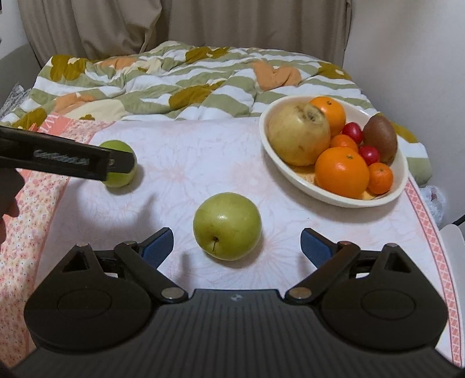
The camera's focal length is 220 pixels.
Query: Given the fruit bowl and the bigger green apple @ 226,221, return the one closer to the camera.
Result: bigger green apple
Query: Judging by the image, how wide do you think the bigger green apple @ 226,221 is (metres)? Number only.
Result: 0.052
